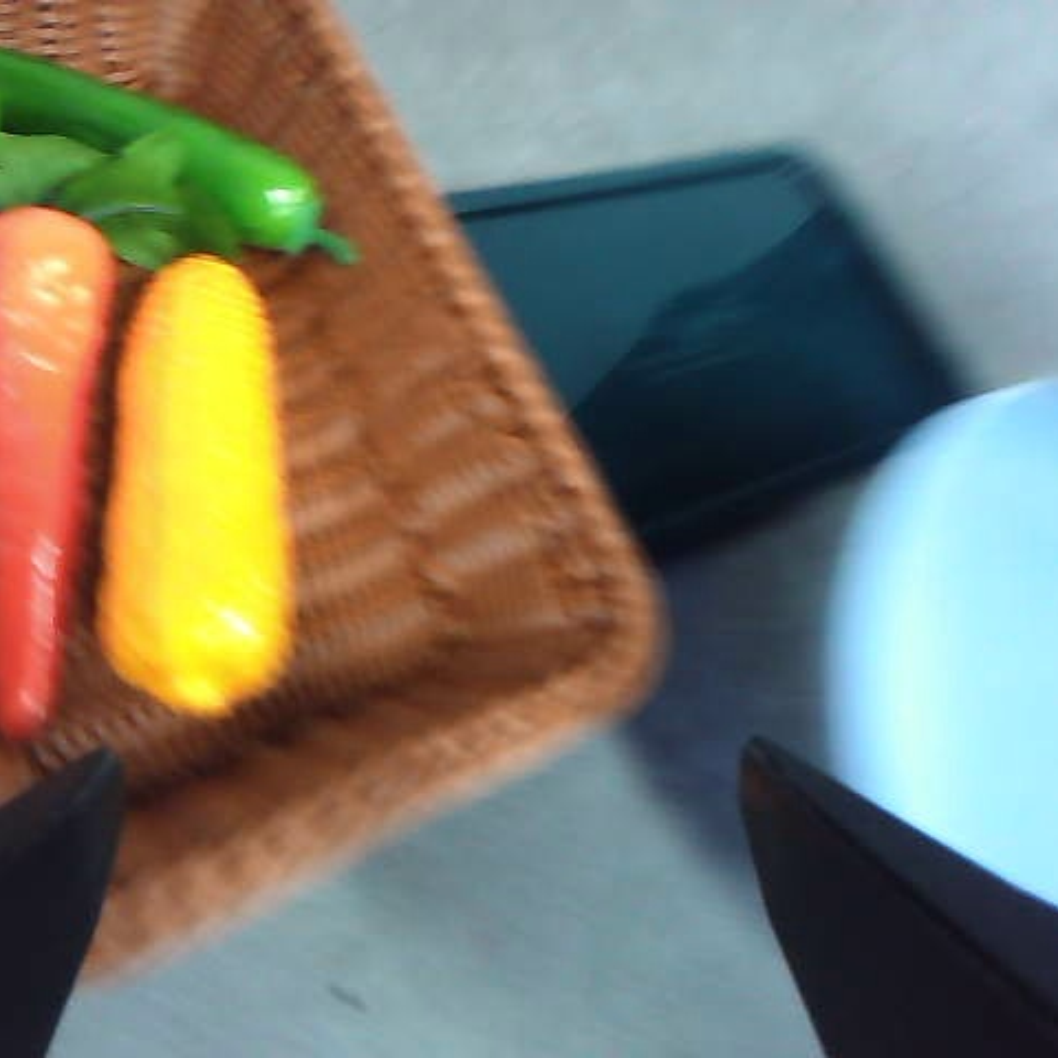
Q1. open gripper how much for the corn?
A1. About 46 mm

Q2. Which is the closer of the two, the carrot or the wicker basket?
A2. The carrot

Q3. I want to know how far the carrot at (27, 441) is from the wicker basket at (441, 552).
A3. About 127 mm

